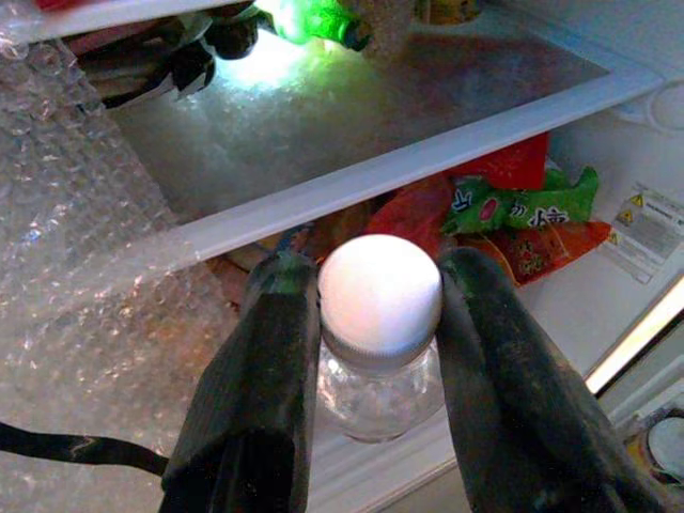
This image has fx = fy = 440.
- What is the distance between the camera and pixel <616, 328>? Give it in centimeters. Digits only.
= 56
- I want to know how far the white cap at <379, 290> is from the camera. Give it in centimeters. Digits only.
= 9
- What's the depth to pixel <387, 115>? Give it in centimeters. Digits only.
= 41
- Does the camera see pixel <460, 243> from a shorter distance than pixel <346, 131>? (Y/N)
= N
